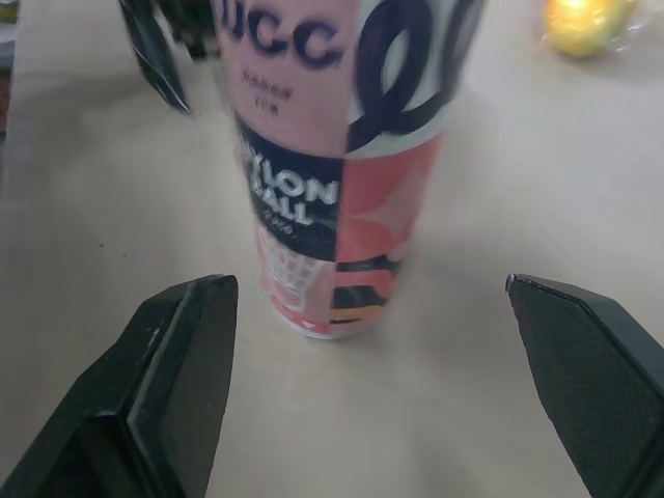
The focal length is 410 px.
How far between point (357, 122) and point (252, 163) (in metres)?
0.035

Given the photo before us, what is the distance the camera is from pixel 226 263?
0.186 metres

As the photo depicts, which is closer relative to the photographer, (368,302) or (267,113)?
(267,113)

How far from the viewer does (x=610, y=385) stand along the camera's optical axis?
0.065 m

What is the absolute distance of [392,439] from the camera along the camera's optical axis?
13.8 centimetres

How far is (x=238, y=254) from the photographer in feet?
0.620

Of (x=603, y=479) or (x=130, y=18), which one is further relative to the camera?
(x=130, y=18)

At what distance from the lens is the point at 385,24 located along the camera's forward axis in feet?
0.248

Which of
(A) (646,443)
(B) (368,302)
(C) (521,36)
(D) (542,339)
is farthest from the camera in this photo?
(C) (521,36)

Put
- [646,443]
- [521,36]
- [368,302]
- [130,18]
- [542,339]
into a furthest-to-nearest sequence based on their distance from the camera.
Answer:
[521,36]
[130,18]
[368,302]
[542,339]
[646,443]

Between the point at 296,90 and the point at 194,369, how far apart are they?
0.194 feet

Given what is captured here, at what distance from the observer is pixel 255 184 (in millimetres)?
117

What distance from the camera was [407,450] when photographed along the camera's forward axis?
0.135 m

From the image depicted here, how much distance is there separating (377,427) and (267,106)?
0.362 feet

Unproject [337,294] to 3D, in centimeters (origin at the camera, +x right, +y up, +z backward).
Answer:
(0.1, -1.5, -13.9)

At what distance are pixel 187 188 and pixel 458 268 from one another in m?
0.144

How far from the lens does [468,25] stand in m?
0.084

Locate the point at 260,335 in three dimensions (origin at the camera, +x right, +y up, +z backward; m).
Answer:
(-0.029, -0.034, -0.164)

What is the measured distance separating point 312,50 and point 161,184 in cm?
16.5

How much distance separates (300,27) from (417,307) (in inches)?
4.78

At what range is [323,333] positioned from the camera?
0.522ft

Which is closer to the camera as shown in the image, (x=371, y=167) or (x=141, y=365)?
(x=141, y=365)

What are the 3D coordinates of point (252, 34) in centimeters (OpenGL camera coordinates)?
(-1.7, 4.4, -8.2)
